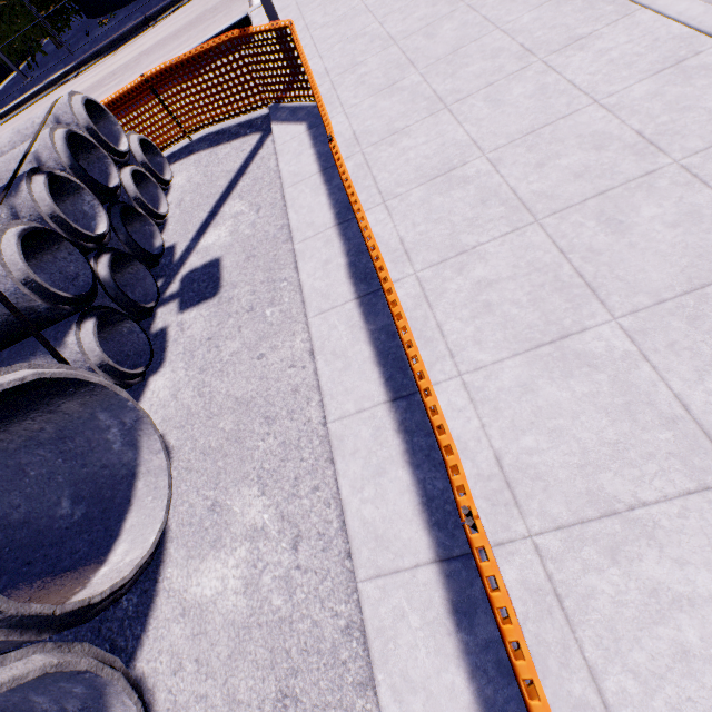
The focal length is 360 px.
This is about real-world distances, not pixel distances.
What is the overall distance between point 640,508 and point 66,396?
186 inches

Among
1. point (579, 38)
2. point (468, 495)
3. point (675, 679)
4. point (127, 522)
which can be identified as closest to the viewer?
point (468, 495)

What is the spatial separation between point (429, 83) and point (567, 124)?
230 centimetres

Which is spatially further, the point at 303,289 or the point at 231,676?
the point at 303,289

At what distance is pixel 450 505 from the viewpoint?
8.51 feet

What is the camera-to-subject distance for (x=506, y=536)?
2389mm

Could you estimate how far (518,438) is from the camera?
104 inches

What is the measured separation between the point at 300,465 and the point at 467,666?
6.13ft

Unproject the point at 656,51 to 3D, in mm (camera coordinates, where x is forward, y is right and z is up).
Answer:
(3932, 3323, 3360)

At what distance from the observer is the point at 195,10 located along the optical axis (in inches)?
533

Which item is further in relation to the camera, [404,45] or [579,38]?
[404,45]

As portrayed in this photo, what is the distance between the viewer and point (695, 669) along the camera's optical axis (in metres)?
1.85

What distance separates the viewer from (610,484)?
2.32m

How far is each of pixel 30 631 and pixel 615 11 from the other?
8464 millimetres

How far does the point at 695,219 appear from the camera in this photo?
293 cm

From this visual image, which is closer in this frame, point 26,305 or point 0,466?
point 26,305

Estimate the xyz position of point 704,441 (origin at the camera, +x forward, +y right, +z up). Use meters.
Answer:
(2.26, 2.21, -0.54)

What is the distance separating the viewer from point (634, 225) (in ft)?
10.1

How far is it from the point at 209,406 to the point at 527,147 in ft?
15.0

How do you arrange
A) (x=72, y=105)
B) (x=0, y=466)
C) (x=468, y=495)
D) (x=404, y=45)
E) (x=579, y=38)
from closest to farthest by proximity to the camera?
(x=468, y=495), (x=0, y=466), (x=579, y=38), (x=72, y=105), (x=404, y=45)

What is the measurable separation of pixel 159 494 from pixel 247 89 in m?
7.12

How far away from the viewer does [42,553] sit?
3.79 m

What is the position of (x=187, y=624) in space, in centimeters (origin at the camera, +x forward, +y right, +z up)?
(300, -142, -227)
